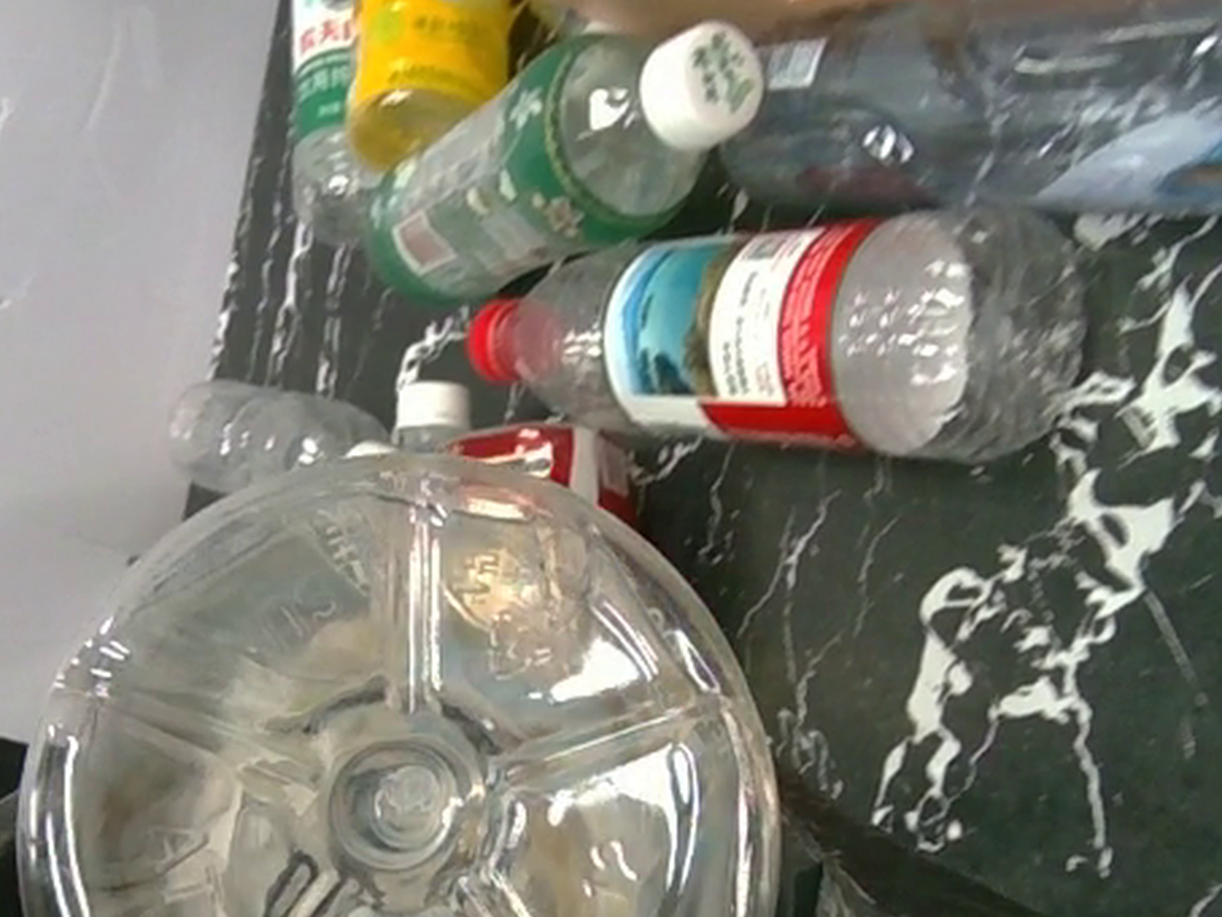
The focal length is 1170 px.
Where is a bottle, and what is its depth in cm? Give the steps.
Position in the image: (559, 171)
Opposite edges: (528, 66), (598, 247)
Apparent size = sqrt((598 - 528)^2 + (247 - 66)^2) = 194 px
True size: about 5.8 cm
Depth = focal length * true size / apparent size = 1170 * 5.8 / 194 = 35.0 cm
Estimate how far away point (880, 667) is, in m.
0.356
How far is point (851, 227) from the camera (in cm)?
30.9
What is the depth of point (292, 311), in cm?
68.9
